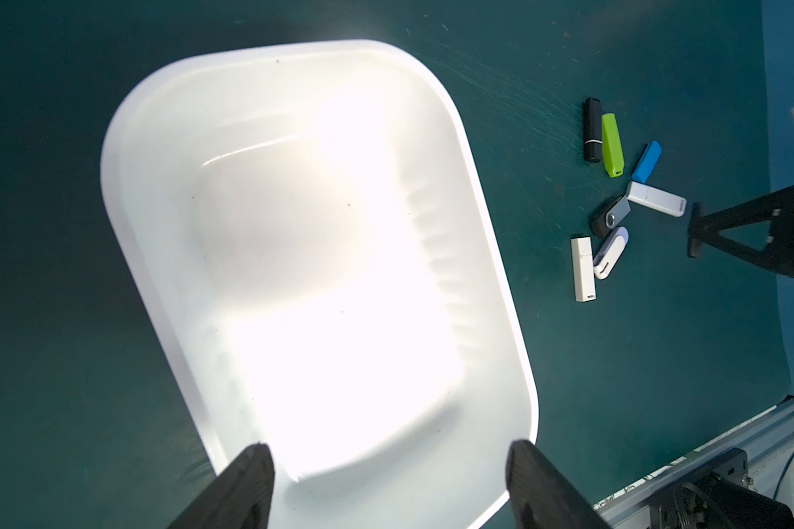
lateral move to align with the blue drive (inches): right by 10.8
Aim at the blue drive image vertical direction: up
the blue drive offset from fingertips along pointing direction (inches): 11.4
